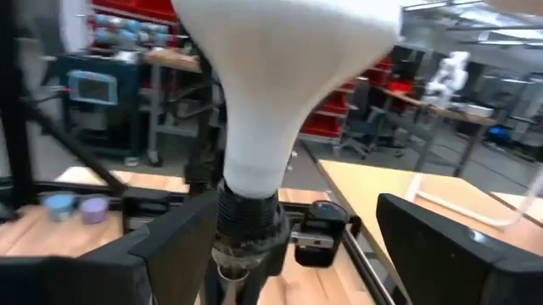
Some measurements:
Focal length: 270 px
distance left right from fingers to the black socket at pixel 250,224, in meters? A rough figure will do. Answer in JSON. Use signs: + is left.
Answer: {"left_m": 0.02}
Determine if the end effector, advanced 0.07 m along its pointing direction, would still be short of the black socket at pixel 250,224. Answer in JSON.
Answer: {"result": false}
